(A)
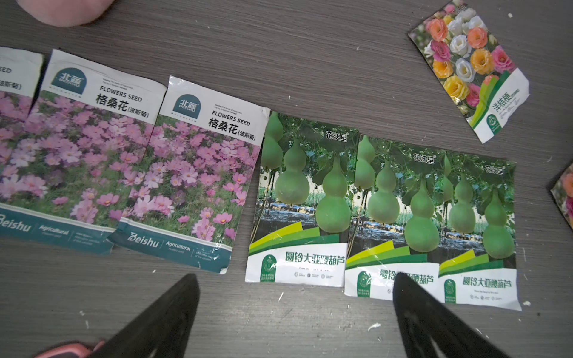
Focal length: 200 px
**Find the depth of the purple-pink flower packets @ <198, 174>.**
Approximately 21.0 centimetres.

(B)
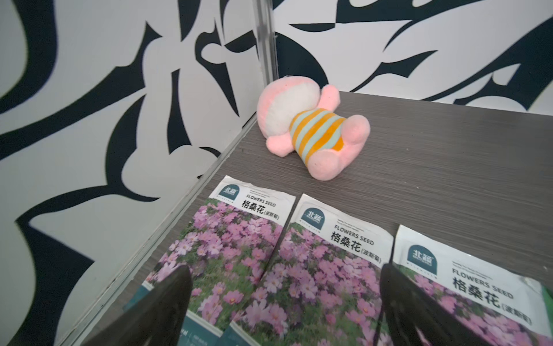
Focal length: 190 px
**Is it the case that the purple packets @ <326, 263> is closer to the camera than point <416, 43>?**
Yes.

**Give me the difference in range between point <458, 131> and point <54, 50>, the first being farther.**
Looks like 15.4 centimetres.

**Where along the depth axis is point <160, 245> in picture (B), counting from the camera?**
About 22.5 centimetres.

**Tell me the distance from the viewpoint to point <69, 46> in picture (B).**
Somewhere near 18.4 centimetres.

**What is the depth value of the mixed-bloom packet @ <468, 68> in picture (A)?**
Maybe 27.5 centimetres.

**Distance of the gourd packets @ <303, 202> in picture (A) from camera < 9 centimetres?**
No.

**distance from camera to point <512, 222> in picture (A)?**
I'd say 26.2 centimetres.

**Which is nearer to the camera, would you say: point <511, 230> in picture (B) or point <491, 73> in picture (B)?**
Should be point <511, 230> in picture (B).

